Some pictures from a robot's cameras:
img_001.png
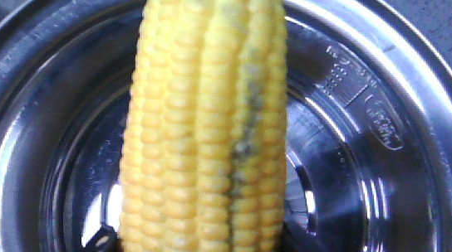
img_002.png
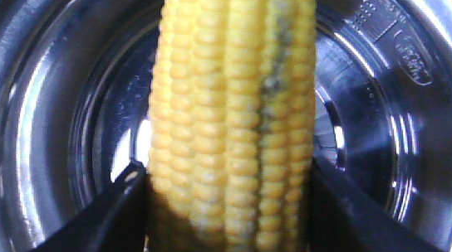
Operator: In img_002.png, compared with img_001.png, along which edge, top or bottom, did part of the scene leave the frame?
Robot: top
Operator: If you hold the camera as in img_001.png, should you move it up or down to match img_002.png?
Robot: down
